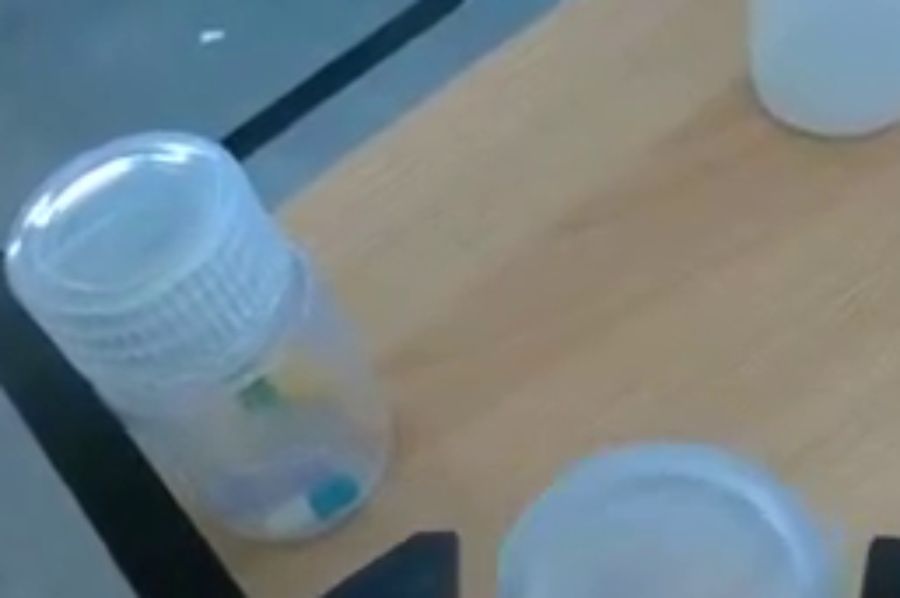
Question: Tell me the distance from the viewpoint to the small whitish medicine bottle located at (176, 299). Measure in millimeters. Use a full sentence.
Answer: The depth of the small whitish medicine bottle located at (176, 299) is 139mm.

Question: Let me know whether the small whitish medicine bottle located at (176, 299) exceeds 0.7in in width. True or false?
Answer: true

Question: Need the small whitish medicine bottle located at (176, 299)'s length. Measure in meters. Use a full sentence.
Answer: The longest side of the small whitish medicine bottle located at (176, 299) is approximately 0.067m.

